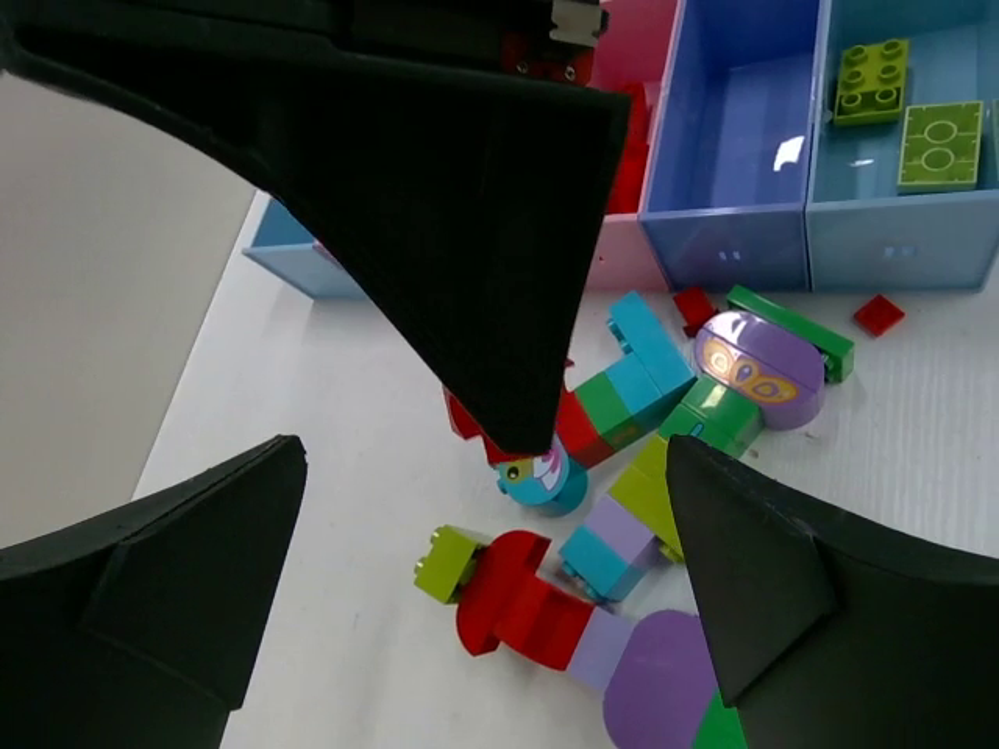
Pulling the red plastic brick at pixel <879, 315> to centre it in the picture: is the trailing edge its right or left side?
right

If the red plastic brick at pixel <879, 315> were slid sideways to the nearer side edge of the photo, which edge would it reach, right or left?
right

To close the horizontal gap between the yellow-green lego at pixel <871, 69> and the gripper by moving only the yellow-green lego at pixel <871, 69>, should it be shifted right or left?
left

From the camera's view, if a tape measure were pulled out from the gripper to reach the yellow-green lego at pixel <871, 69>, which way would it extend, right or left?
right

